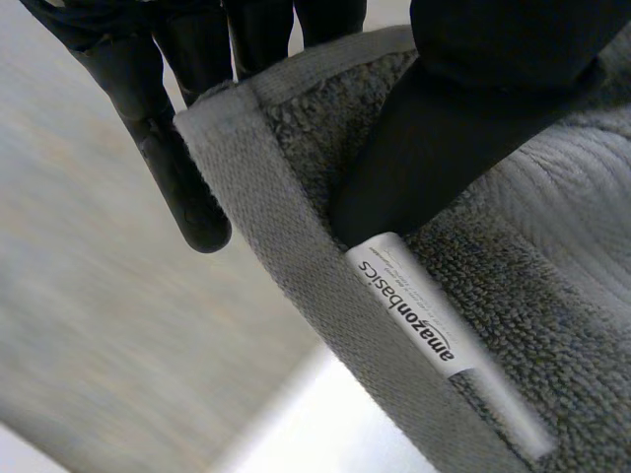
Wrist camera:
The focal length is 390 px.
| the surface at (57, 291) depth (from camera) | 0.469 metres |
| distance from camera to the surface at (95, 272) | 0.481 metres |
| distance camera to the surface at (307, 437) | 0.469 metres |
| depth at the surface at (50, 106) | 0.466 metres |
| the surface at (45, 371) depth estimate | 0.467 metres |
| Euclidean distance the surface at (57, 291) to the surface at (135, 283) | 0.089 metres |
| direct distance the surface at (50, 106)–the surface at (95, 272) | 0.209 metres |
